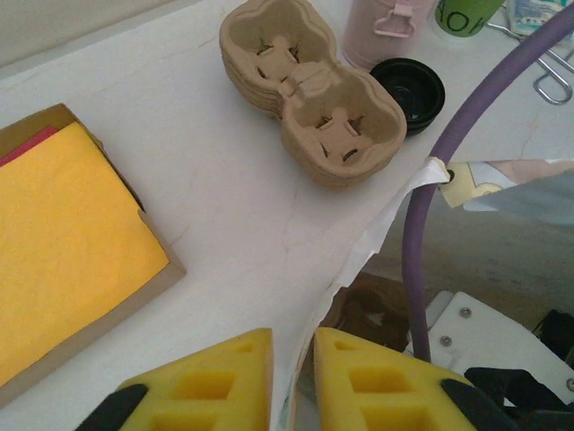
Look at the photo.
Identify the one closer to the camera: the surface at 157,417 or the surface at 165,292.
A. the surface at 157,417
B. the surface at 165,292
A. the surface at 157,417

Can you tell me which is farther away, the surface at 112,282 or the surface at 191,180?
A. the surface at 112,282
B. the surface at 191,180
B. the surface at 191,180

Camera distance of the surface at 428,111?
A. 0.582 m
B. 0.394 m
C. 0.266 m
B. 0.394 m

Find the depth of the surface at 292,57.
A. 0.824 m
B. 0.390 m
B. 0.390 m

